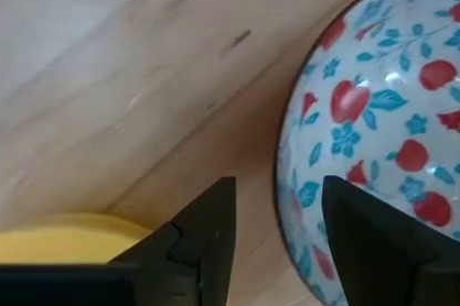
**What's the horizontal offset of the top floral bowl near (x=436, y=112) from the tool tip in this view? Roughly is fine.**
right by 7 cm

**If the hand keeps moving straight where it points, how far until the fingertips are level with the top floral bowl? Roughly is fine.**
5 cm

